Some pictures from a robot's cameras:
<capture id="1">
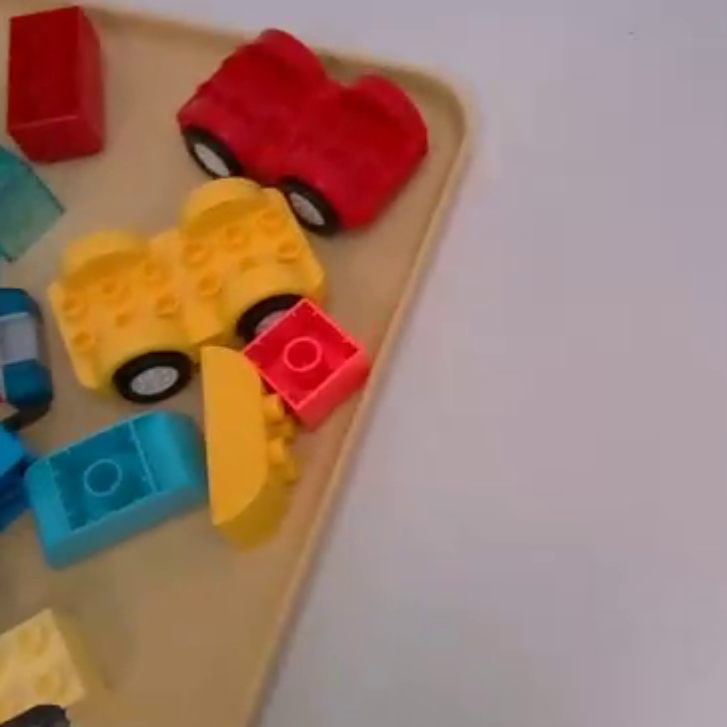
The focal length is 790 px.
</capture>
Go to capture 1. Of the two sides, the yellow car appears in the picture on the left.
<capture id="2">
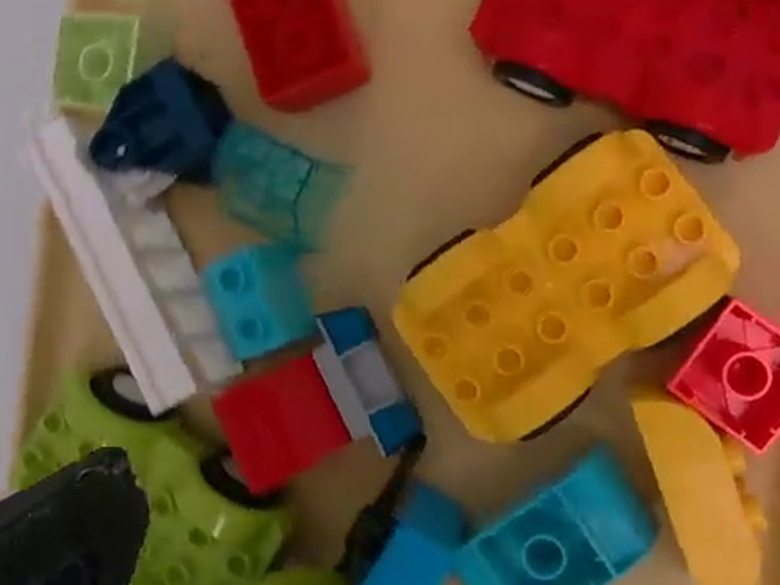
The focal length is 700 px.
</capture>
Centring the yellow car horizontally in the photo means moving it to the left.
